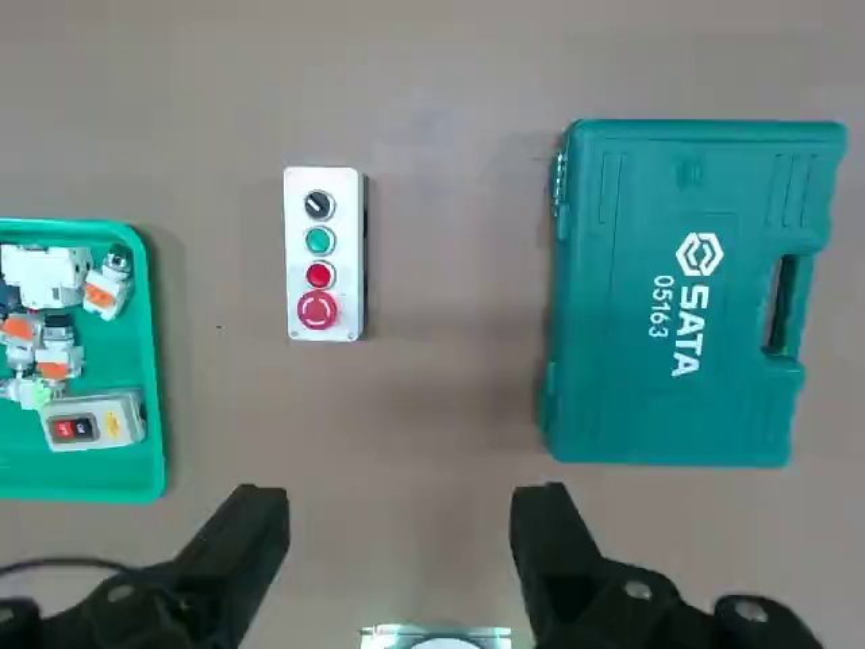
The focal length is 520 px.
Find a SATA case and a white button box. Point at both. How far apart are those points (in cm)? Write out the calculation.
SATA case: pixel (689, 291), depth ≈ 50.2 cm
White button box: pixel (323, 257), depth ≈ 50.8 cm
Offset in the image plane ≈ 35.5 cm
Depth offset = 50.8 - 50.2 = 0.6 cm
Straight-line distance = √(offset in the image plane² + depth offset²) = √(35.5² + 0.6²) = 35.5 cm
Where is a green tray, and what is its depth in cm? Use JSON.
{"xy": [147, 390], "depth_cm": 59.3}
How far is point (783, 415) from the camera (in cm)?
52.5
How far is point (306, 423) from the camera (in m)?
0.625
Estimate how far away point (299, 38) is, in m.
0.528
